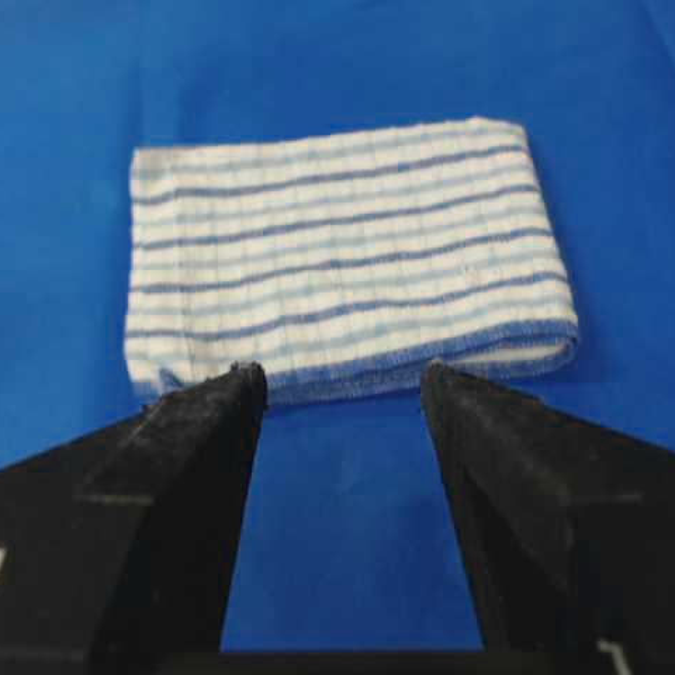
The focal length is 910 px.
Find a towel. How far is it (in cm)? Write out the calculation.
Location: (341, 260)
Edges: (130, 283), (556, 244)
Size in pixels = sqrt((556 - 130)^2 + (283 - 244)^2) = 428 px
Physical size ≈ 18.3 cm
Depth = focal length * physical size / size in pixels = 910 * 18.3 / 428 = 38.9 cm
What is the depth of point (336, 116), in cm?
46.4
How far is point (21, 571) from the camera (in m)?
0.082
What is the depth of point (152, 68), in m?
0.495
